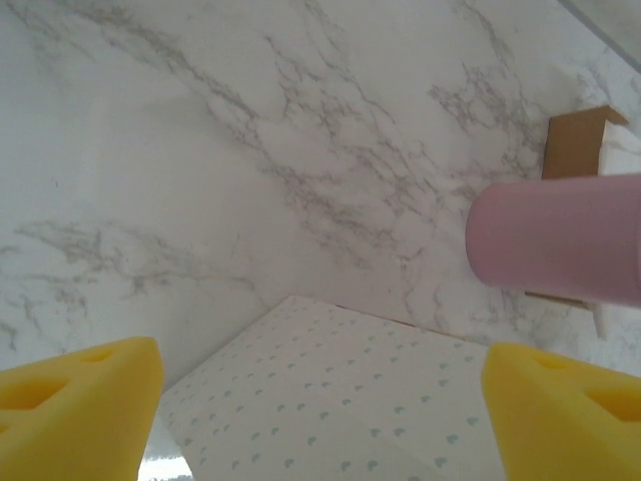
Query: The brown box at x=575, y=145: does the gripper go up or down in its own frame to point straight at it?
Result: down
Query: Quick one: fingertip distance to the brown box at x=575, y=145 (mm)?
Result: 432
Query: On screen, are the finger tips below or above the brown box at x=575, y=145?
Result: below
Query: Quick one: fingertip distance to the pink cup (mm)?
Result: 281
